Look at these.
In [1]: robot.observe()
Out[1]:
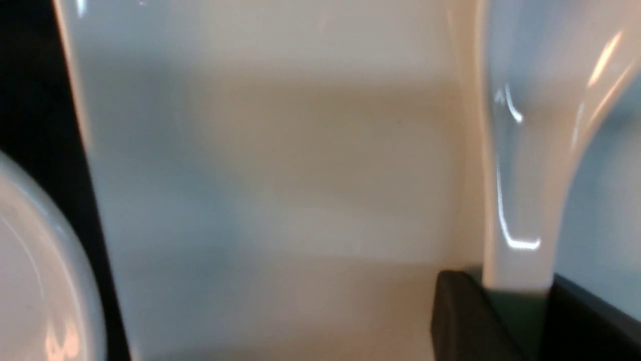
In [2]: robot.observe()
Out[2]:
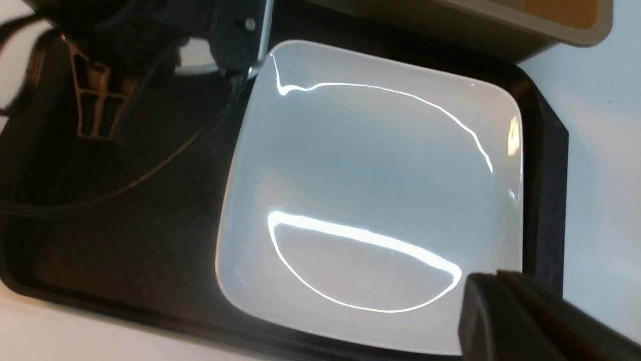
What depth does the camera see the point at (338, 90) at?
400 mm
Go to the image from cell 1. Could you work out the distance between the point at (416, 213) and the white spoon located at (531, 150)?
31 mm
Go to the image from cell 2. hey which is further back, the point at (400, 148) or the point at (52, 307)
The point at (400, 148)
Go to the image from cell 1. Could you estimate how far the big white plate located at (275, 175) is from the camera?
116 mm
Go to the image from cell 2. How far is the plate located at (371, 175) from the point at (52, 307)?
258 mm
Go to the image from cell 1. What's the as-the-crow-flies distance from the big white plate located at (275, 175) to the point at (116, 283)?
59 mm
